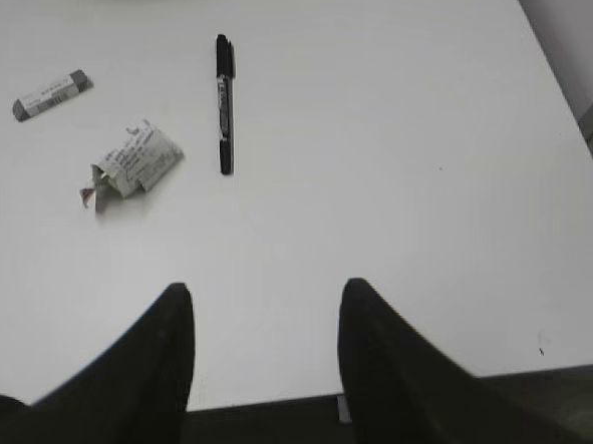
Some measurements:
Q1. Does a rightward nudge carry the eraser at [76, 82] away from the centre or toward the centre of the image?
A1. toward the centre

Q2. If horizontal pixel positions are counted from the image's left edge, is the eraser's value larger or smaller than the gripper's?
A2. smaller

